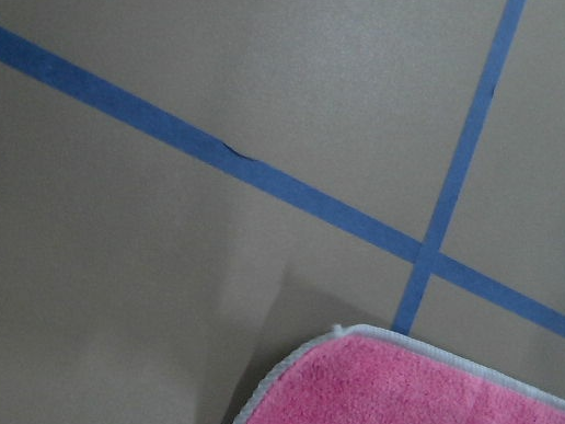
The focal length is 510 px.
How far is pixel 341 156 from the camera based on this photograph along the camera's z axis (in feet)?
0.689

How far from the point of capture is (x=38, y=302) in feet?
0.544

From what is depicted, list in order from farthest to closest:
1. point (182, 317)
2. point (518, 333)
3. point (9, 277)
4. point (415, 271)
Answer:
point (518, 333)
point (415, 271)
point (182, 317)
point (9, 277)

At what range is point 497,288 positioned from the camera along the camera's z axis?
0.804ft

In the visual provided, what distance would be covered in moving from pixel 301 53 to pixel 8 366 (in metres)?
0.155

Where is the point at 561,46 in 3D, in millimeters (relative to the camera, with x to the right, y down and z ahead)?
(137, -81, 258)

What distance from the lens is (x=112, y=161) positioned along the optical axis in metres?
0.175

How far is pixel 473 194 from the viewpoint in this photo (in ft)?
0.782

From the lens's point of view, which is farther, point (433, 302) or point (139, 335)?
point (433, 302)

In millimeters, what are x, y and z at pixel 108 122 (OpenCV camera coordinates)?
(-60, -31, 174)

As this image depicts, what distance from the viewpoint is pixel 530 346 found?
0.254 metres

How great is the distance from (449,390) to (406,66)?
146 millimetres

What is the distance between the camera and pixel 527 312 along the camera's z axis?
25.3cm

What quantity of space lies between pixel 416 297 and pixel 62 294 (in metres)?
0.146

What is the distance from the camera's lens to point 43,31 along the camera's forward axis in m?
0.165

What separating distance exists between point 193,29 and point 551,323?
22.1cm

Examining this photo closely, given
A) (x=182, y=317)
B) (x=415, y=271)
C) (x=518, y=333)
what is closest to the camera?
(x=182, y=317)

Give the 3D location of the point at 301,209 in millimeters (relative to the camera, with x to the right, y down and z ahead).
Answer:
(8, -1, 204)

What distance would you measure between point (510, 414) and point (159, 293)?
183 mm

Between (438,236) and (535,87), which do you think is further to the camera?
(535,87)

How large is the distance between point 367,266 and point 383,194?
3.2 cm

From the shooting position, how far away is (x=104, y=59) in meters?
0.173

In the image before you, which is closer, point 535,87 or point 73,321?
point 73,321
